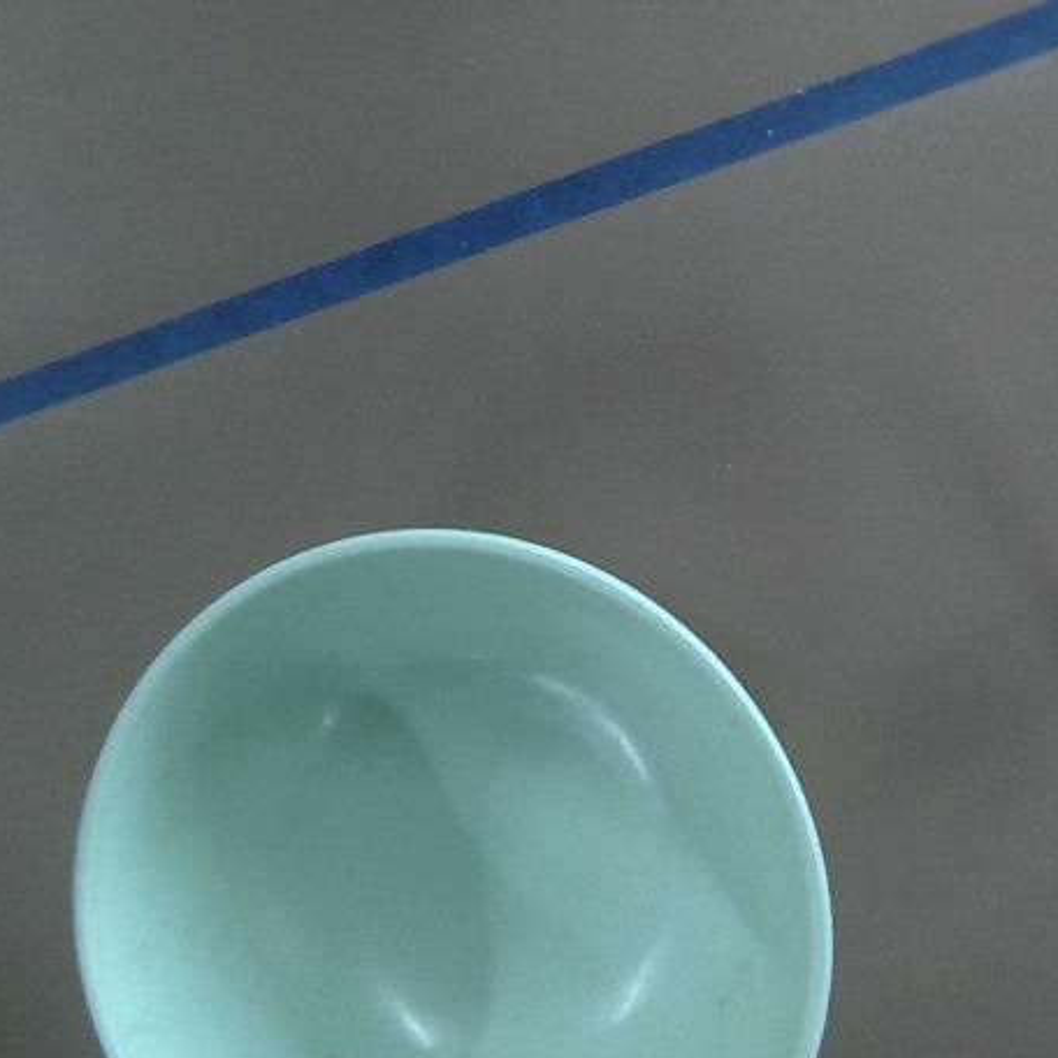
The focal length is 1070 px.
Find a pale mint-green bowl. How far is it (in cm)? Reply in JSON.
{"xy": [446, 836], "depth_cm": 23.6}
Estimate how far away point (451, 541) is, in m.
0.182
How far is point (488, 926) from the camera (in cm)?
23.4
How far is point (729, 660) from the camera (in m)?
0.232
